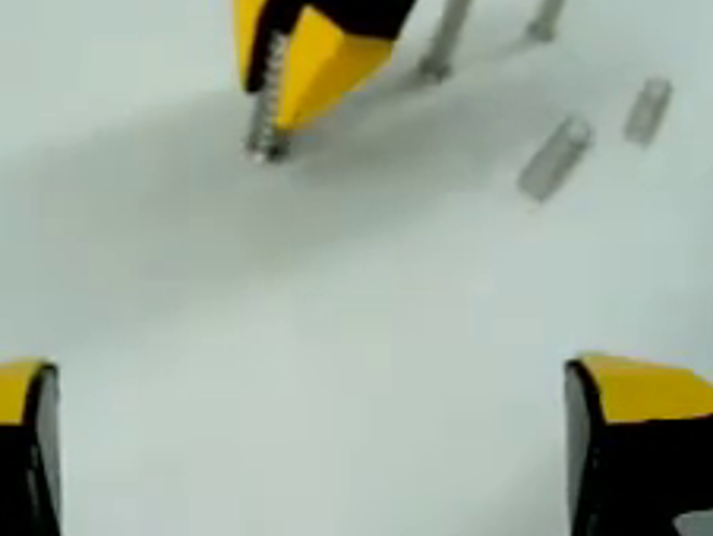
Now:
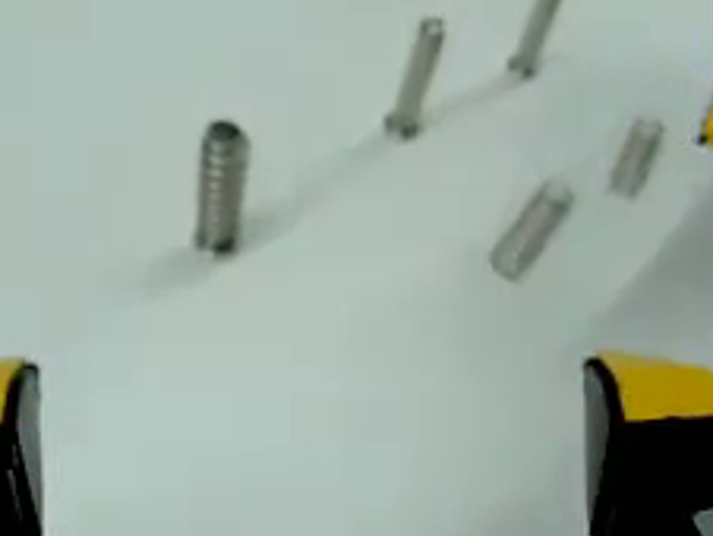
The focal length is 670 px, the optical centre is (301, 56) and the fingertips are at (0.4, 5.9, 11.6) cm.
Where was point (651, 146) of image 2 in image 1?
[661, 103]
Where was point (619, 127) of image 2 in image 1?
[632, 83]
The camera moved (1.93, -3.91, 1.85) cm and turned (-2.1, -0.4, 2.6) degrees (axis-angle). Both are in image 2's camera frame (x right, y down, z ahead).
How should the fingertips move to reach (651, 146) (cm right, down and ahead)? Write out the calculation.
Same point in image 1: (661, 103)
Lens distortion: too large to triangulate
Depth by eye ~ 29.6 cm
Right of the camera ~ 17.3 cm
Down from the camera ~ 4.5 cm
Offset = (right, down, depth) - fingertips = (17.3, 4.5, 29.6) - (0.4, 5.9, 11.6) = (16.9, -1.4, 18.0) cm
Would the fingertips close on that exact spot? no
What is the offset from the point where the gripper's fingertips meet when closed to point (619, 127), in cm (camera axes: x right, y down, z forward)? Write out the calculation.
Same point in image 1: (632, 83)
Lens distortion: significant, but it mostly cancels in the depth
Corrected for the turn = (632, 83) rotated by (2.1, 0.4, -2.6) degrees = (638, 43)
Shift in y = 43 - 127 = -84 px
Pixels from centre = 43 - 56 = -13 px
Depth = (focal length * move down - pixels from centre * move ahead) / shift = (670 * (-3.91) - (-13) * 1.85) / (-84) = (-2619.7 - (-24.05)) / (-84) = -2595.65 / (-84) = 30.9 cm
Right of the camera ~ 16.0 cm
Down from the camera ~ 3.6 cm
Offset = (right, down, depth) - fingertips = (16.0, 3.6, 30.9) - (0.4, 5.9, 11.6) = (15.6, -2.3, 19.3) cm
Would the fingertips close on that exact spot? no
